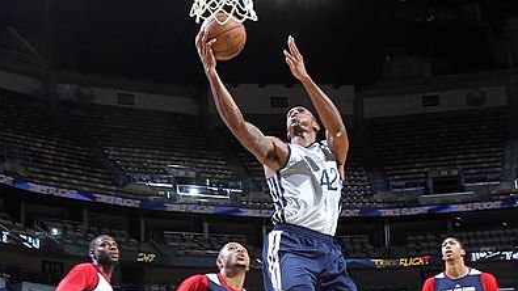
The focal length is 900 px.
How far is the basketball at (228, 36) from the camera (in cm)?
530.9
